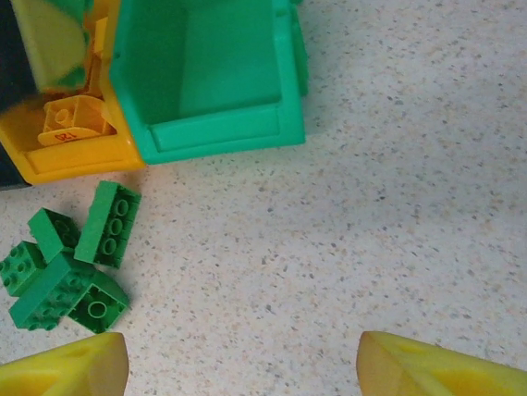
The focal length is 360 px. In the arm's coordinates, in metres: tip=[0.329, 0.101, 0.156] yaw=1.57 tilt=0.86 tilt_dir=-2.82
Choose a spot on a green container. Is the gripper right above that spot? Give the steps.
Green container: pixel (209, 69)
Spot straight below the gripper: (324, 347)
Offset right in the image ≈ -0.076 m
Offset up in the image ≈ 0.225 m
Image right, in the arm's axes = (cos(yaw), sin(yaw)) = (cos(1.57), sin(1.57)) = (0.001, 1.000)
Image up, in the arm's axes = (-sin(yaw), cos(yaw)) = (-1.000, 0.001)
Move = offset right · image right + offset up · image up = -0.076 · (0.001, 1.000) + 0.225 · (-1.000, 0.001) = (-0.225, -0.076) m
Target = tip + move = (0.329, 0.101) + (-0.225, -0.076) = (0.104, 0.025) m
Length of the move = √((-0.225)² + (-0.076)²) = 0.237 m
Lined up (within 0.02 m)? 0.237 ≥ 0.02, so no
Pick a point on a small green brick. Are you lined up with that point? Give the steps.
Small green brick: pixel (115, 207)
Spot straight below the gripper: (324, 347)
Offset right in the image ≈ -0.145 m
Offset up in the image ≈ 0.102 m
Image right, in the arm's axes = (cos(yaw), sin(yaw)) = (cos(1.57), sin(1.57)) = (0.001, 1.000)
Image up, in the arm's axes = (-sin(yaw), cos(yaw)) = (-1.000, 0.001)
Move = offset right · image right + offset up · image up = -0.145 · (0.001, 1.000) + 0.102 · (-1.000, 0.001) = (-0.102, -0.145) m
Target = tip + move = (0.329, 0.101) + (-0.102, -0.145) = (0.227, -0.044) m
Length of the move = √((-0.102)² + (-0.145)²) = 0.177 m
Lined up (within 0.02 m)? 0.177 ≥ 0.02, so no
